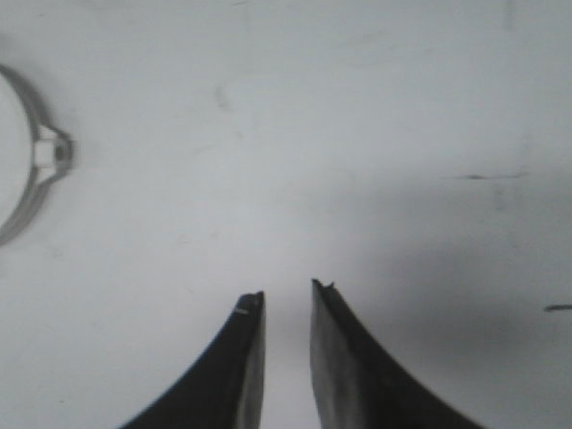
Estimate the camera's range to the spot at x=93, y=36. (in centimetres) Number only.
28.5
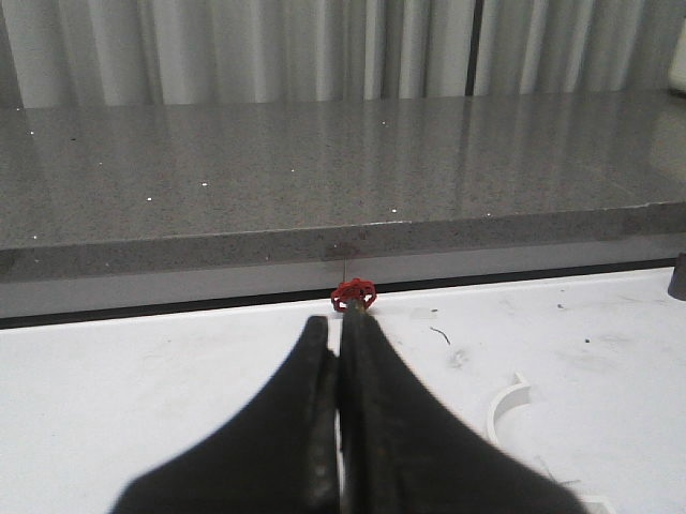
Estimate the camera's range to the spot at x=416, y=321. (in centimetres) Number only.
59.0
